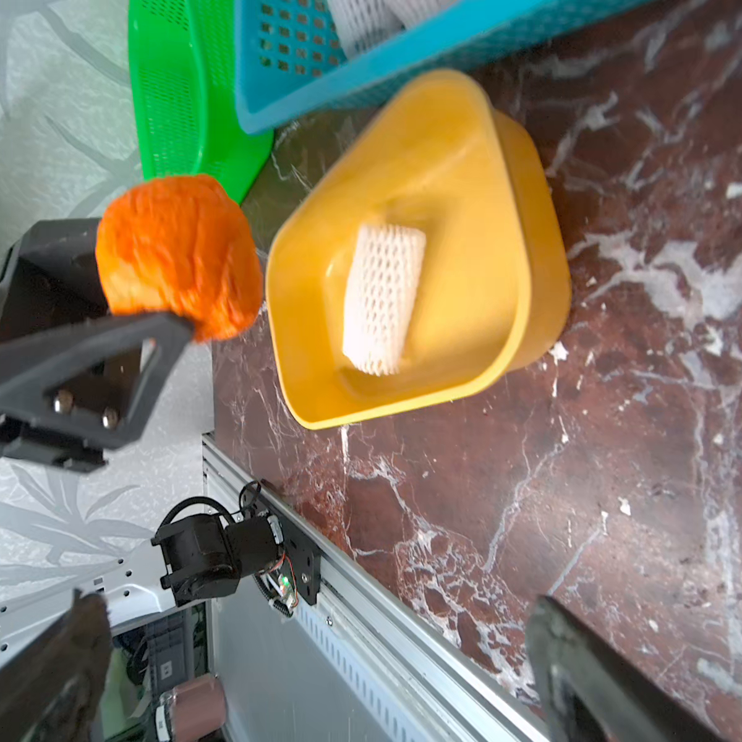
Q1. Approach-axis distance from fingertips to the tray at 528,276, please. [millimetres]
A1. Something like 120 millimetres.

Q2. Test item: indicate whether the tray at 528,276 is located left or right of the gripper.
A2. I'm going with right.

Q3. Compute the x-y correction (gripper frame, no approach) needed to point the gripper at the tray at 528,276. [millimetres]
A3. Move 93 millimetres right and 42 millimetres up.

